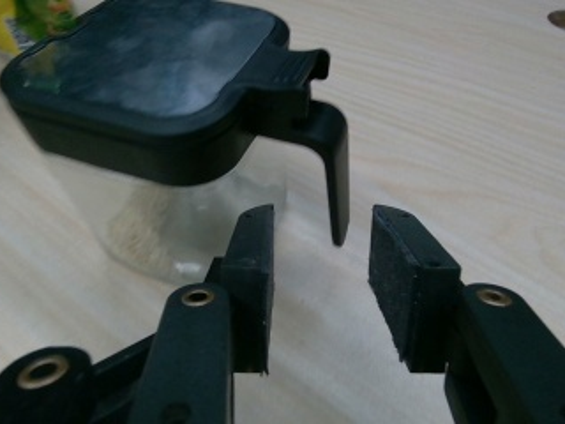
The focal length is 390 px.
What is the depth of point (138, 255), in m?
0.173
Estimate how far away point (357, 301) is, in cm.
15.9
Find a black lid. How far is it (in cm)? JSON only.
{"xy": [143, 94], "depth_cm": 10.2}
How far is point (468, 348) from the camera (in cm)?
6.5
